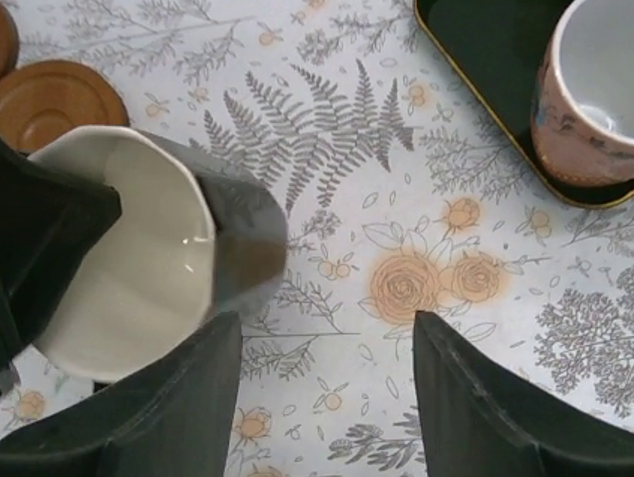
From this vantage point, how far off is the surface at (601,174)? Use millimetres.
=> around 278 millimetres
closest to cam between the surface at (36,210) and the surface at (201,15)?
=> the surface at (36,210)
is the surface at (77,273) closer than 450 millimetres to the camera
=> yep
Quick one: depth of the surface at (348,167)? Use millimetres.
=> around 364 millimetres
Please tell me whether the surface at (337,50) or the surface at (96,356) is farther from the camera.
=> the surface at (337,50)
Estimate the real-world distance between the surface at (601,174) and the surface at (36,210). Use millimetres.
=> around 244 millimetres
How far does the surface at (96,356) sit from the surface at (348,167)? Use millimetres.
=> around 206 millimetres
